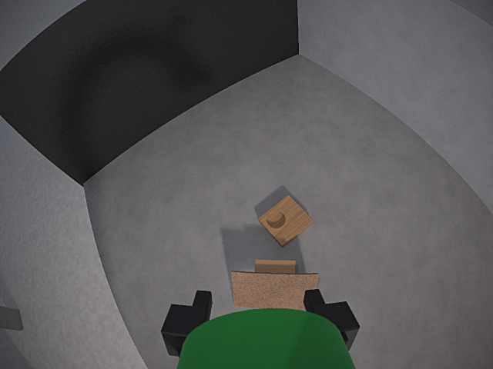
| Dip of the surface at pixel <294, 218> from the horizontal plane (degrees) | 0 |
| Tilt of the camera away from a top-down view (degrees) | 30 |
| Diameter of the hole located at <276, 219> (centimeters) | 4 |
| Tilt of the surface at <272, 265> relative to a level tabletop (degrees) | 0 |
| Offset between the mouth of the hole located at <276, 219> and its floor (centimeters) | 1 |
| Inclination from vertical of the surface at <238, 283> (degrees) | 50 |
